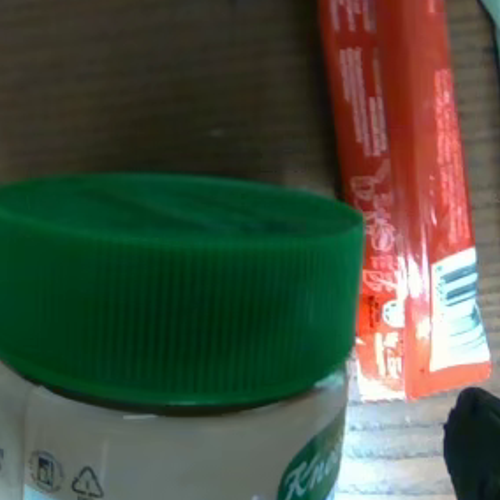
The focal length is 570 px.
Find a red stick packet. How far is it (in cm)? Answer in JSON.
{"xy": [423, 354], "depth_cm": 13.6}
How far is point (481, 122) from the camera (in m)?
0.13
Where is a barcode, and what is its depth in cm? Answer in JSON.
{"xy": [458, 323], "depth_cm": 13.4}
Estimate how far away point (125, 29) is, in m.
0.13
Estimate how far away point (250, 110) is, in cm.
13.2
